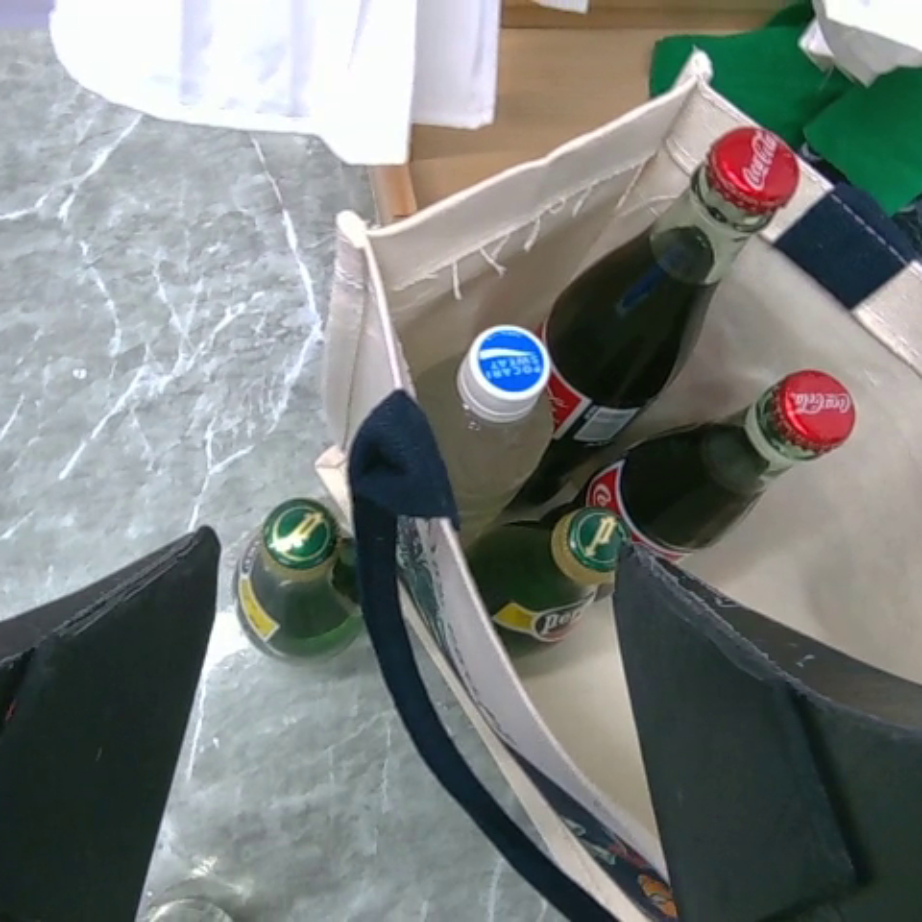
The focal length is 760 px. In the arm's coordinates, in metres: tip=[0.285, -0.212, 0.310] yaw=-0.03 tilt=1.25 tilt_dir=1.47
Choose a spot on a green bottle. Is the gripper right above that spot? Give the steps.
Green bottle: at (534, 579)
Spot straight below the gripper: (326, 681)
Gap right in the picture ≈ 0.073 m
Gap up in the picture ≈ 0.030 m
Picture right, in the arm's axes = (cos(yaw), sin(yaw)) = (cos(-0.03), sin(-0.03)) = (1.000, -0.030)
Picture up, in the arm's axes = (-sin(yaw), cos(yaw)) = (0.030, 1.000)
Move = gap right * picture right + gap up * picture up = 0.073 * (1.000, -0.030) + 0.030 * (0.030, 1.000) = (0.074, 0.028) m
Target = tip + move = (0.285, -0.212) + (0.074, 0.028) = (0.359, -0.184) m
Distance to move = sqrt(0.074^2 + 0.028^2) = 0.079 m
Lined up (within 0.02 m)? 0.079 >= 0.02, so no
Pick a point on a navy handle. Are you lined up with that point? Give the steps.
Navy handle: at (402, 461)
Spot straight below the gripper: (326, 681)
Gap right in the picture ≈ 0.002 m
Gap up in the picture ≈ 0.035 m
Picture right, in the arm's axes = (cos(yaw), sin(yaw)) = (cos(-0.03), sin(-0.03)) = (1.000, -0.030)
Picture up, in the arm's axes = (-sin(yaw), cos(yaw)) = (0.030, 1.000)
Move = gap right * picture right + gap up * picture up = 0.002 * (1.000, -0.030) + 0.035 * (0.030, 1.000) = (0.003, 0.035) m
Target = tip + move = (0.285, -0.212) + (0.003, 0.035) = (0.288, -0.177) m
Distance to move = sqrt(0.003^2 + 0.035^2) = 0.035 m
Lined up (within 0.02 m)? 0.035 >= 0.02, so no
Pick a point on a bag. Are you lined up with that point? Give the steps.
Bag: at (909, 498)
Spot straight below the gripper: (326, 681)
Gap right in the picture ≈ 0.213 m
Gap up in the picture ≈ 0.059 m
Picture right, in the arm's axes = (cos(yaw), sin(yaw)) = (cos(-0.03), sin(-0.03)) = (1.000, -0.030)
Picture up, in the arm's axes = (-sin(yaw), cos(yaw)) = (0.030, 1.000)
Move = gap right * picture right + gap up * picture up = 0.213 * (1.000, -0.030) + 0.059 * (0.030, 1.000) = (0.215, 0.053) m
Target = tip + move = (0.285, -0.212) + (0.215, 0.053) = (0.500, -0.159) m
Distance to move = sqrt(0.215^2 + 0.053^2) = 0.221 m
Lined up (within 0.02 m)? 0.221 >= 0.02, so no
